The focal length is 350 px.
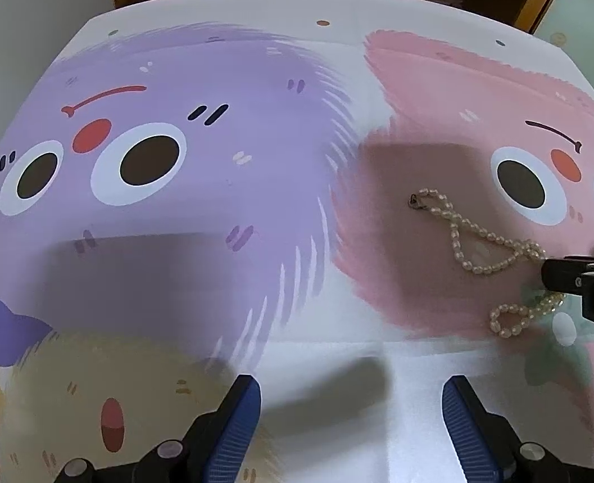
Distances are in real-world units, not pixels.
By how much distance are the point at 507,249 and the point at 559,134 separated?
0.164m

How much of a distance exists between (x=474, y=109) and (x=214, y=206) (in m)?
0.206

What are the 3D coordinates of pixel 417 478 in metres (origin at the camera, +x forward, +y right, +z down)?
(0.118, 0.050, 0.102)

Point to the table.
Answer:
[236, 4]

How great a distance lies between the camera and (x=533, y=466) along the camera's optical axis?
0.053 metres

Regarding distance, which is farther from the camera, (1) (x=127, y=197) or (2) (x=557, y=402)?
(1) (x=127, y=197)

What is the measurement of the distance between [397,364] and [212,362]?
0.083 metres

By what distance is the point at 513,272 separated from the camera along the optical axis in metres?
0.167

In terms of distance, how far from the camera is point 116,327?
15.0cm

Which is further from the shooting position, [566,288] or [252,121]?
[252,121]

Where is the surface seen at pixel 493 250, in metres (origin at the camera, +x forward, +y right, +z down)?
(0.173, 0.110, 0.002)

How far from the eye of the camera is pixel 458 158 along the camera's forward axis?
20.5 centimetres

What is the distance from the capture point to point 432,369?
14.2cm

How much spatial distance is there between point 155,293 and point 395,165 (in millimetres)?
150

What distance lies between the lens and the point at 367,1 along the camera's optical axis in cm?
32.0

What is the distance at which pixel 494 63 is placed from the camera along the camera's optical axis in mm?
278

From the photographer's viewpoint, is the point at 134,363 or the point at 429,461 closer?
the point at 429,461

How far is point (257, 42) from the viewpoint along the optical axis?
10.35 inches
